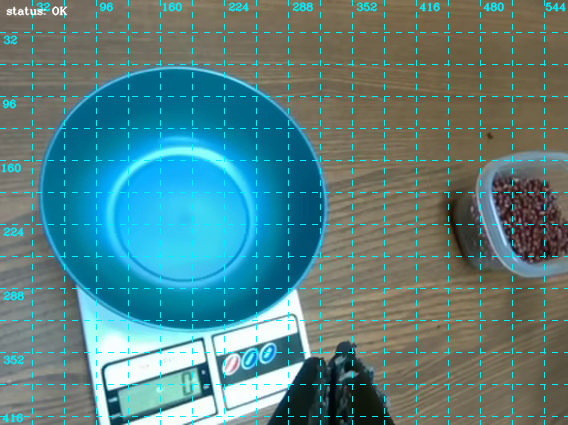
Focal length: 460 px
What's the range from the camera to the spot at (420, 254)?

446 mm

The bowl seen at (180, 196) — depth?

344 mm

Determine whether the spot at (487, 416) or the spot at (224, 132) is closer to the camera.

The spot at (224, 132)

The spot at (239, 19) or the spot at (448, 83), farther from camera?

The spot at (448, 83)

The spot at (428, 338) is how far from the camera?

420 mm

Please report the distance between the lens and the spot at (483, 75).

558 mm

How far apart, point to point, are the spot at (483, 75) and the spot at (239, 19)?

314 mm

